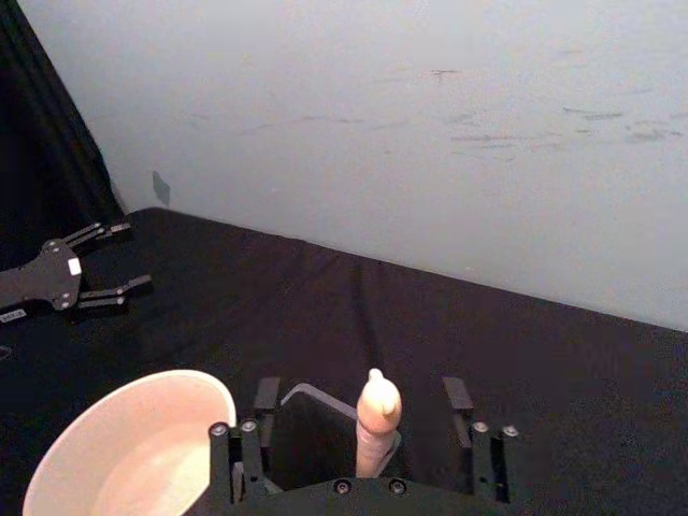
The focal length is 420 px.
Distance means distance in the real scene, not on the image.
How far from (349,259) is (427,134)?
0.196m

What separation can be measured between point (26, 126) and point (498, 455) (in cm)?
101.6

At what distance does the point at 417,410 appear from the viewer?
0.343 metres

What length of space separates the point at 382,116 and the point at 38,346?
1.641ft

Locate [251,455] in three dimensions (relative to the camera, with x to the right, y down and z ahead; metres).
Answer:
(-0.027, 0.059, 0.125)

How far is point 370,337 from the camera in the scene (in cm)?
41.9

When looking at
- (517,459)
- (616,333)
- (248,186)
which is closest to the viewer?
(517,459)

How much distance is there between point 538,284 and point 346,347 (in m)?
0.201

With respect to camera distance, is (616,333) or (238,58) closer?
(616,333)

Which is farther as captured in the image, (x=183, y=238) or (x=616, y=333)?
(x=183, y=238)

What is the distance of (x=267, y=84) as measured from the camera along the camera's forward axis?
0.503 meters

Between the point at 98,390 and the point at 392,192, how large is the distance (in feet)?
1.241

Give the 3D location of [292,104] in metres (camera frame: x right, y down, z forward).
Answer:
(-0.058, -0.180, 0.496)

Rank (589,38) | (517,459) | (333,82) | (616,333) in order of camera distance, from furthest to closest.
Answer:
(333,82) → (616,333) → (589,38) → (517,459)

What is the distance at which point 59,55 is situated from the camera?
779 millimetres

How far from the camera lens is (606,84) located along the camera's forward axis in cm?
30.2

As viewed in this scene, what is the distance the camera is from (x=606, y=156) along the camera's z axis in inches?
12.84

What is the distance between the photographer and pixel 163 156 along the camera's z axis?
74.1cm

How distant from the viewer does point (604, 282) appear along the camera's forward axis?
37.8 centimetres

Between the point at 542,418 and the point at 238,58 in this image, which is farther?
the point at 238,58

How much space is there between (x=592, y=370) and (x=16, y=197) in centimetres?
101.7

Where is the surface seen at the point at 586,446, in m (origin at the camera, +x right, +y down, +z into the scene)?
(0.171, 0.132, 0.293)

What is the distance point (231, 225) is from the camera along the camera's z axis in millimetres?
710
